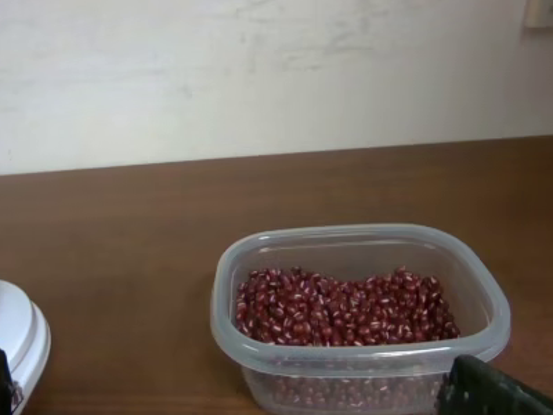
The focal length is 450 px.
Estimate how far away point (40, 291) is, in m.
0.405
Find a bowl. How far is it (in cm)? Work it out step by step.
Location: (391, 375)
Edges: (210, 320), (509, 320)
Size in the image = 509 - 210 = 299 px
Physical size ≈ 15.5 cm
Depth = focal length · physical size / size in the image = 450 · 15.5 / 299 = 23.3 cm
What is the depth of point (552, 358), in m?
0.291
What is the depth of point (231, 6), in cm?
53.4
